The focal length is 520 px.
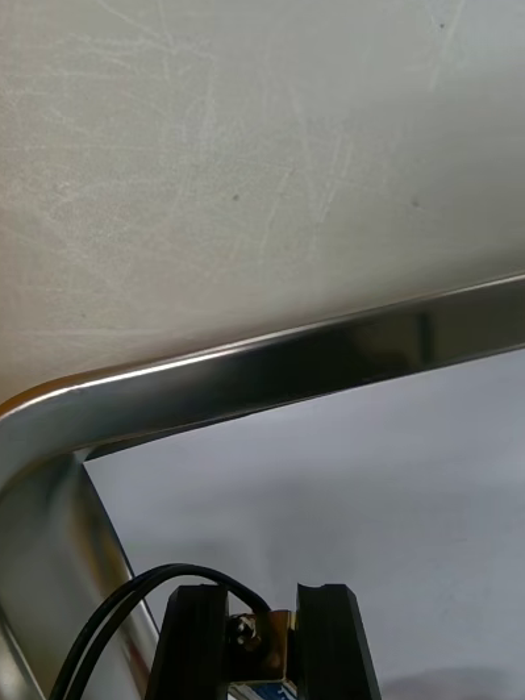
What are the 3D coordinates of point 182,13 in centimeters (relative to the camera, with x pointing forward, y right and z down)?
(9.6, -1.5, -6.2)

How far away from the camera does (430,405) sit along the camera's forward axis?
0.381 feet

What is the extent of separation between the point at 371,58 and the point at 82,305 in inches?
2.98

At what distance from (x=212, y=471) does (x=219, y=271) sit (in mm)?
46

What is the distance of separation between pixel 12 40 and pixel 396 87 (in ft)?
0.24

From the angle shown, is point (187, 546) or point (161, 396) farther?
point (187, 546)

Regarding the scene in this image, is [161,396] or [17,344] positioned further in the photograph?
[17,344]

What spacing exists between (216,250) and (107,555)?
7.6cm

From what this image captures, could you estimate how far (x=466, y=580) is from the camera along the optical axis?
0.13m

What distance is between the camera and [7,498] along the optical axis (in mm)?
93

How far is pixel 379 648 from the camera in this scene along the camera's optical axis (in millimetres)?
135

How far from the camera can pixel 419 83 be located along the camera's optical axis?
9.9cm

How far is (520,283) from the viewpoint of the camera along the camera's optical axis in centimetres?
8.5

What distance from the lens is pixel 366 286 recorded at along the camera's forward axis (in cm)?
10.9

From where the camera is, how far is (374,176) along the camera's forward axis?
0.10 meters

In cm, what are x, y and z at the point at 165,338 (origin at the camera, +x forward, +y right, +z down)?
(11.2, -2.1, -0.2)

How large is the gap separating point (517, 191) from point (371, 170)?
30 millimetres

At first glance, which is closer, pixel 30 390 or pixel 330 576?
pixel 30 390

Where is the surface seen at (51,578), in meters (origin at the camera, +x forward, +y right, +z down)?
(0.110, -0.045, 0.049)

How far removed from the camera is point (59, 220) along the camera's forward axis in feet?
0.35
